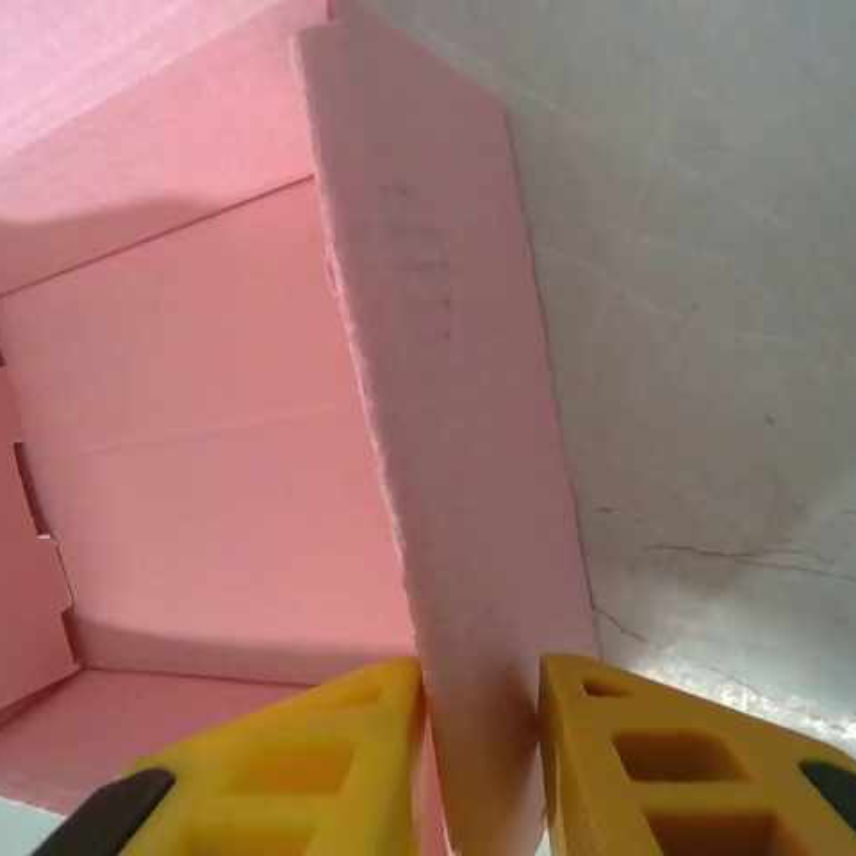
(1) Give me the in-plane correction for aiming the gripper at the paper box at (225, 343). (in centimetres)
Solution: 5.0 to the left; 2.6 up
(2) Robot, how far forward along the gripper's pointing direction is the paper box from your fingertips, in centimetres?
Solution: 6.5
